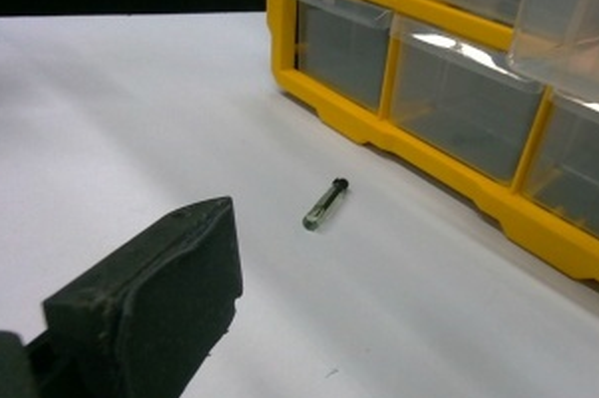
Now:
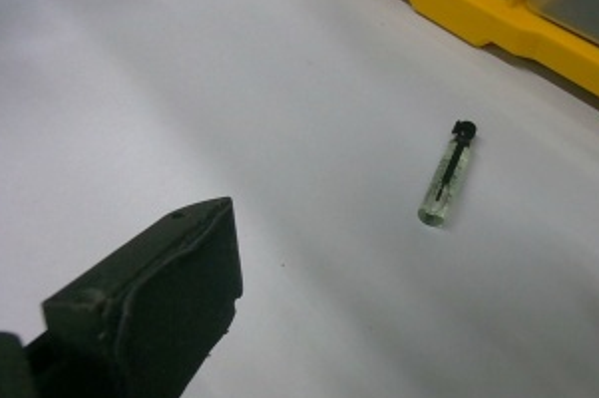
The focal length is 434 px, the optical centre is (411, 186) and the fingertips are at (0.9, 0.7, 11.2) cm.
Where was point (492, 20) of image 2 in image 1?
[367, 127]
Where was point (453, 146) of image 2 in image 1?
[332, 189]
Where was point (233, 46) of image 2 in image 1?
[189, 128]
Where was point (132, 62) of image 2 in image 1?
[111, 130]
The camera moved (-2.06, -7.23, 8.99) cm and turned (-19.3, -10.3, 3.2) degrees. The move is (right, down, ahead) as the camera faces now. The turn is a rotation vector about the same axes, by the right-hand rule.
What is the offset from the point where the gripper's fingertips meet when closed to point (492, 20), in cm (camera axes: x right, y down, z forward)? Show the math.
Match in image 1: (367, 127)
Lens distortion: small
Corrected for the turn = (367, 127) rotated by (19.3, 10.3, -3.2) degrees = (437, -35)
Parallax in x = 437 − 492 = -55 px
Pixels from centre = 437 − 411 = 26 px
Depth = (focal length × move right − pixels from centre × move ahead) ÷ parallax = (434 × (-2.06) − 26 × 8.99) ÷ (-55) = (-894.04 − 233.74) ÷ (-55) = -1127.78 ÷ (-55) = 20.5 cm
Right of the camera = (x − centre x) × depth ÷ focal length = (492 − 411) × 20.5 ÷ 434 = 3.8 cm
Down from the camera = (y − centre y) × depth ÷ focal length = (20 − 186) × 20.5 ÷ 434 = -7.8 cm
From the fingertips = (right, down, depth) − fingertips = (3.8, -7.8, 20.5) − (0.9, 0.7, 11.2) = (2.9, -8.5, 9.3) cm
Is that point where the fingertips would close? no
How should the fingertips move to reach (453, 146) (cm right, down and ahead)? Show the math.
Match in image 1: (332, 189)
Lens distortion: small
Corrected for the turn = (332, 189) rotated by (19.3, 10.3, -3.2) degrees = (406, 41)
Parallax in y = 41 − 146 = -105 px
Pixels from centre = 41 − 186 = -145 px
Depth = (focal length × move down − pixels from centre × move ahead) ÷ parallax = (434 × (-7.23) − (-145) × 8.99) ÷ (-105) = (-3137.82 − (-1303.55)) ÷ (-105) = -1834.27 ÷ (-105) = 17.5 cm
Right of the camera = (x − centre x) × depth ÷ focal length = (453 − 411) × 17.5 ÷ 434 = 1.7 cm
Down from the camera = (y − centre y) × depth ÷ focal length = (146 − 186) × 17.5 ÷ 434 = -1.6 cm
From the fingertips = (right, down, depth) − fingertips = (1.7, -1.6, 17.5) − (0.9, 0.7, 11.2) = (0.8, -2.3, 6.3) cm
Is that point where the fingertips would close? no
